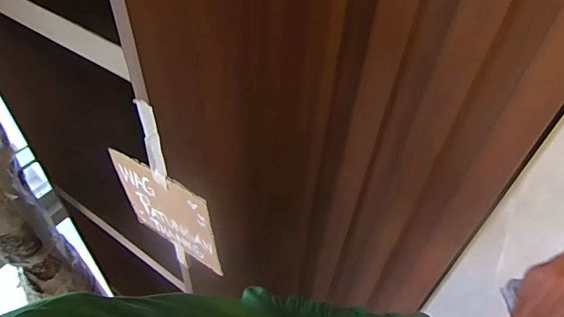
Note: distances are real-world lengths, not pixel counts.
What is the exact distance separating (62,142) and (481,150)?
2.676 ft

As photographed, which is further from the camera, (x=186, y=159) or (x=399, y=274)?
(x=399, y=274)

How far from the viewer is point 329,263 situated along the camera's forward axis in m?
0.980

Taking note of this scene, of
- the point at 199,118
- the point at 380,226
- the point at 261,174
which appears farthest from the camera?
the point at 380,226

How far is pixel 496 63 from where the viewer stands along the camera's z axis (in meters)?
0.506

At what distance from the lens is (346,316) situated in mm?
358

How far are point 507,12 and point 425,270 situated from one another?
518mm

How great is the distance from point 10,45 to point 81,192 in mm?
350

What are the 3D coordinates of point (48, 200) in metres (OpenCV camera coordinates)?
(-0.638, 0.115, 1.077)

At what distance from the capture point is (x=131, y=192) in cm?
55.8

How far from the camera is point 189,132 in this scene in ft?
1.506

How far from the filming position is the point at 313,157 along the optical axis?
0.786m

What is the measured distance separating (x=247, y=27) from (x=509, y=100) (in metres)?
0.339

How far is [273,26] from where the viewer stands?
1.662 feet

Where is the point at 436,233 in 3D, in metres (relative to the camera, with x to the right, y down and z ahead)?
(0.277, 0.135, 0.742)

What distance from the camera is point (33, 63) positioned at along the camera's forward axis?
29.14 inches

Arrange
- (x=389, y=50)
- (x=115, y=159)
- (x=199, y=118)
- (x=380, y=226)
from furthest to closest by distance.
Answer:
(x=380, y=226), (x=389, y=50), (x=115, y=159), (x=199, y=118)

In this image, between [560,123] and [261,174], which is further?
[261,174]

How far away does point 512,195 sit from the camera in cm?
60.3

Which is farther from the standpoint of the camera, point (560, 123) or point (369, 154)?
point (369, 154)

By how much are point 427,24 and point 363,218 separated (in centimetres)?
42.3

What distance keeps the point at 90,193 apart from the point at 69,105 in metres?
0.210

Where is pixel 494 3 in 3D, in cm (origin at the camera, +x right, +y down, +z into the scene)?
(23.8, -17.3, 46.9)
